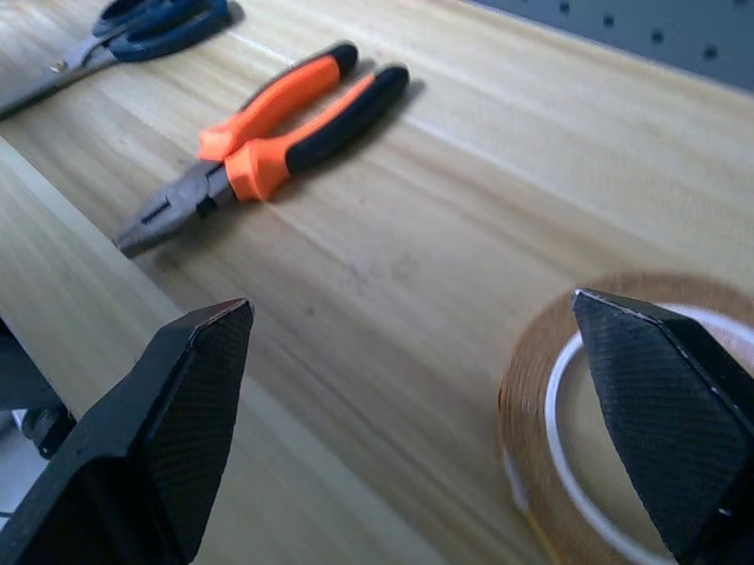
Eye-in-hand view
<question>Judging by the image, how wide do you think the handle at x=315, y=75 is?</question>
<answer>Approx. 1.8 cm</answer>
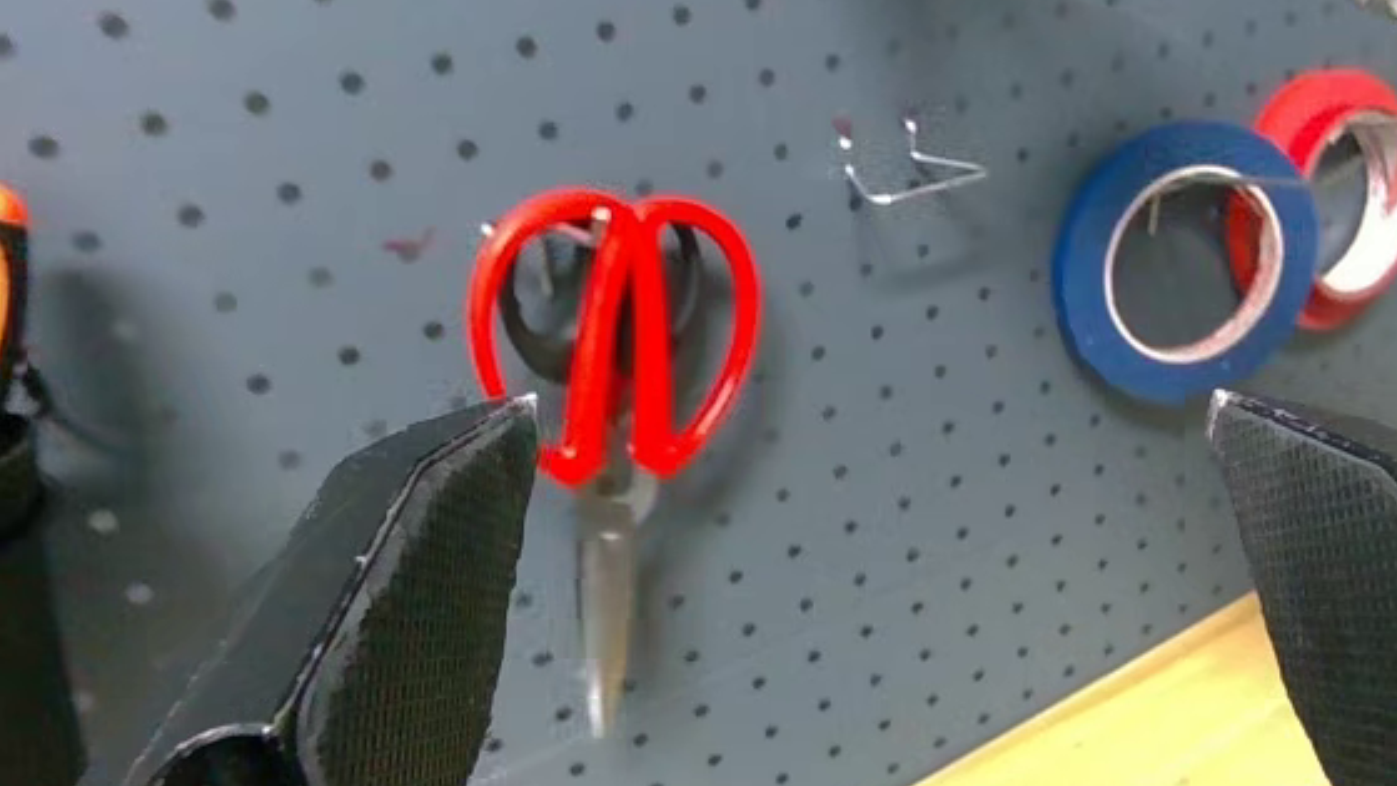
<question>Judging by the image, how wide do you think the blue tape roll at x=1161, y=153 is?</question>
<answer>Approx. 11.2 cm</answer>
